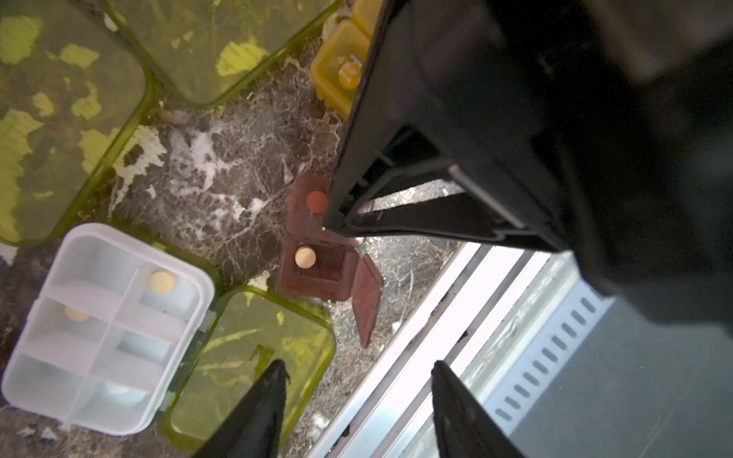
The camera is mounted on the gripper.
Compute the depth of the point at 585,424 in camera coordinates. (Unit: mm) 212
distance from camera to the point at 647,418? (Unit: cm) 22.5
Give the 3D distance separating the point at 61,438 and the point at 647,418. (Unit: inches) 17.0
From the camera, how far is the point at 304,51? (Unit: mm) 130
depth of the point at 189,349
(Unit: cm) 13.4
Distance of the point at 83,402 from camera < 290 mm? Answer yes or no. yes
